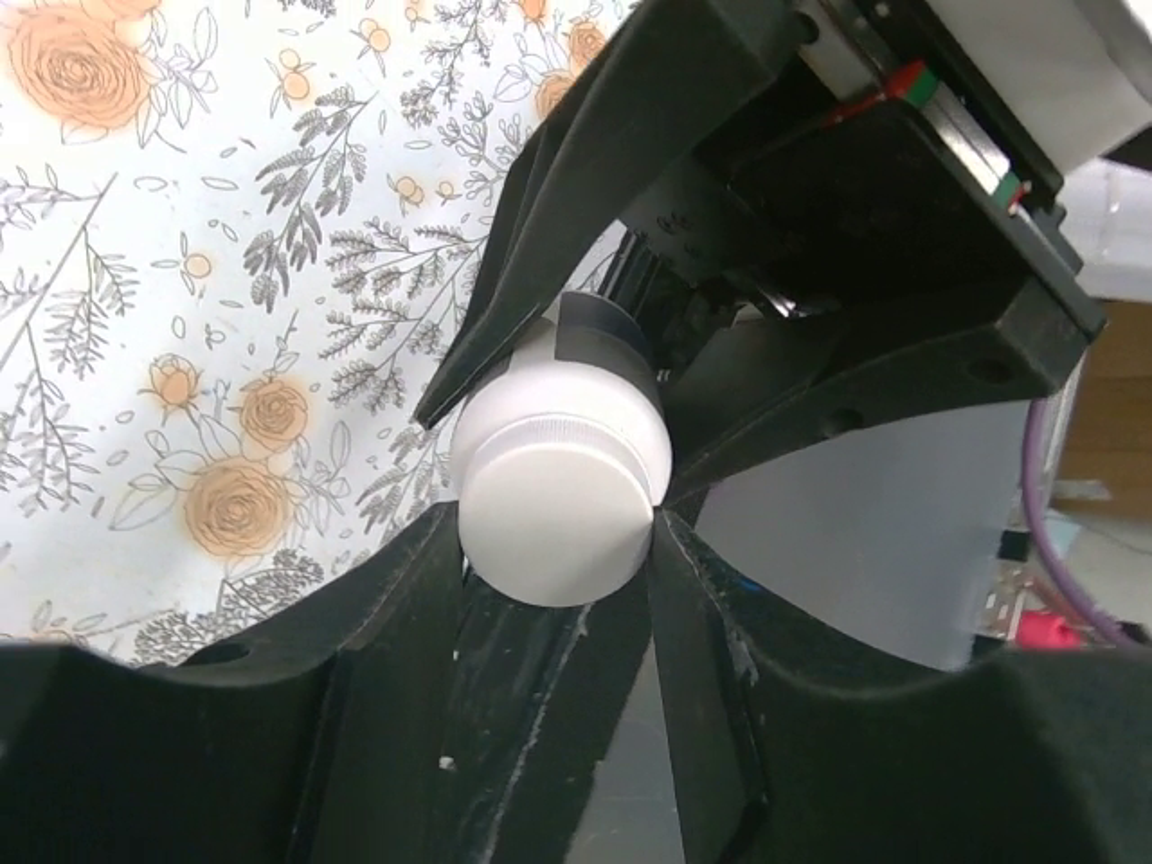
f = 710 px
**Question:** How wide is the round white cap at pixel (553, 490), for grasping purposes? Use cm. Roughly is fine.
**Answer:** 4cm.

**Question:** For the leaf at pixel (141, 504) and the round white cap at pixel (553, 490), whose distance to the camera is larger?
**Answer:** The leaf.

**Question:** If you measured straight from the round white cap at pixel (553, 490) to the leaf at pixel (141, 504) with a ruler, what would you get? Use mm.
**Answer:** 206mm.

